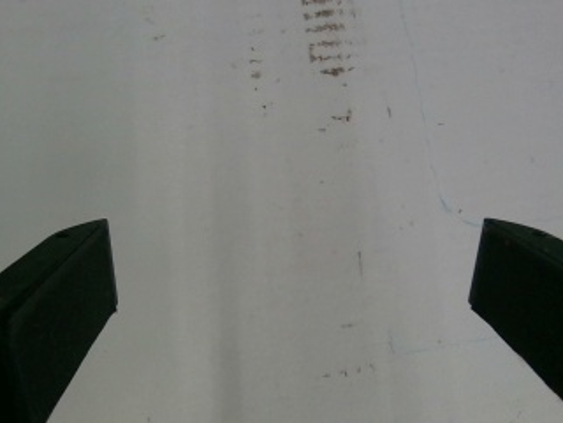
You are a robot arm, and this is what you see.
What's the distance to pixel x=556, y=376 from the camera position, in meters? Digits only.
0.078
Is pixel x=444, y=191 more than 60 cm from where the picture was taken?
no
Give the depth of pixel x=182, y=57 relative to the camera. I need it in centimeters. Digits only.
24.5
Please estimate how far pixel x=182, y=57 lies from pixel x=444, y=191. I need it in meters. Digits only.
0.197
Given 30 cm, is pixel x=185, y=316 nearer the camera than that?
yes
